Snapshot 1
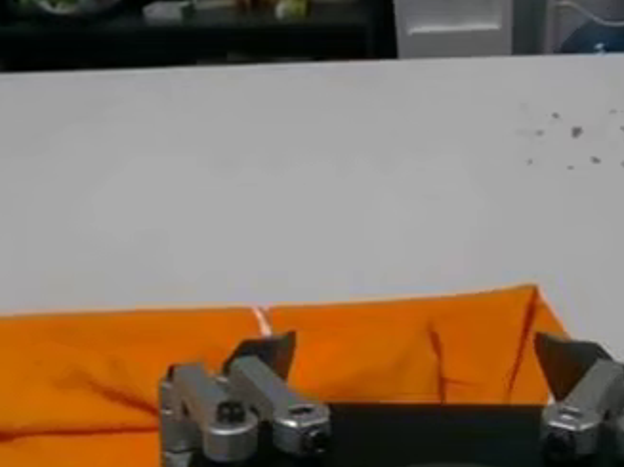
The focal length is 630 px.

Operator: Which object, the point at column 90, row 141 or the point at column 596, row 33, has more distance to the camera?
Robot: the point at column 596, row 33
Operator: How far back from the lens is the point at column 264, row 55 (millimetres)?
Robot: around 2075 mm
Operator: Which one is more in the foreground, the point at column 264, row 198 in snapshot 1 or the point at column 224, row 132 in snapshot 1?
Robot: the point at column 264, row 198 in snapshot 1
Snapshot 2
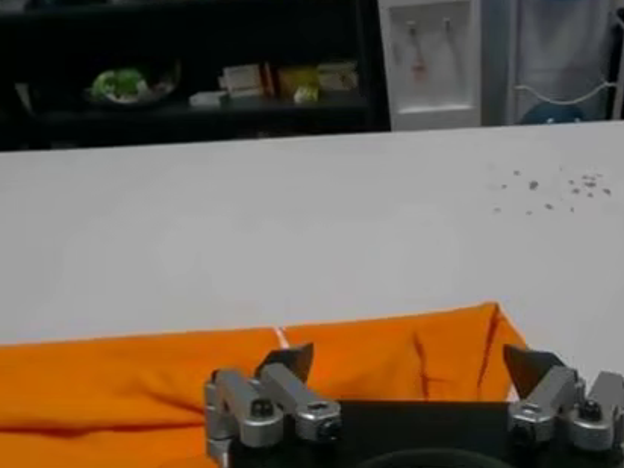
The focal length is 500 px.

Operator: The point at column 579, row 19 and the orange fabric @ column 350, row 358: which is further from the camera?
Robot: the point at column 579, row 19
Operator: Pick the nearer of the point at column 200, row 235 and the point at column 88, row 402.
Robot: the point at column 88, row 402
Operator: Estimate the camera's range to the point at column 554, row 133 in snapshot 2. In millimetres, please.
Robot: around 572 mm
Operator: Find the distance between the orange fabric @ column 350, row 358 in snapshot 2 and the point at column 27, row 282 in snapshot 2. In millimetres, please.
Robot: around 340 mm
